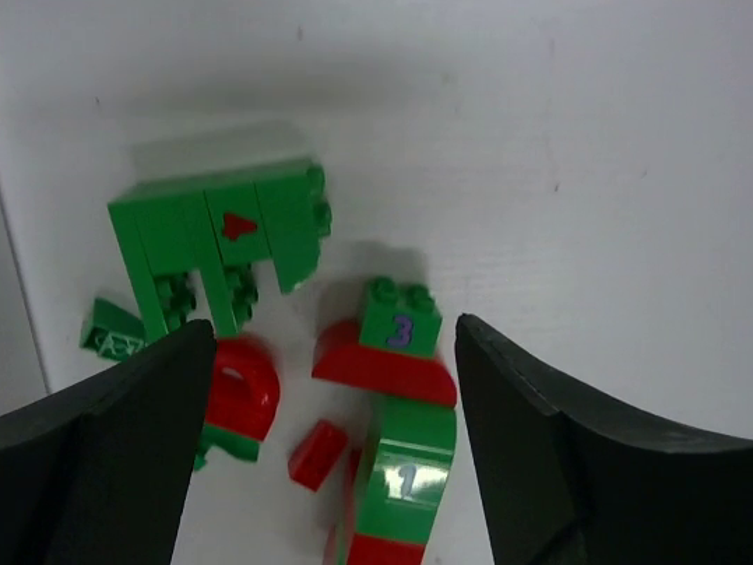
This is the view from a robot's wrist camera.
I'm curious how wide the small red chip is. [cm]
2.0 cm
Report the longest visible dimension of the small red chip.
[1] 3.6 cm
[2] 1.5 cm
[3] 2.3 cm
[4] 1.0 cm
[1] 3.6 cm
Find the distance between the small red chip and the camera.
[1] 28.0 cm
[2] 13.9 cm
[3] 6.9 cm
[4] 56.5 cm
[1] 28.0 cm
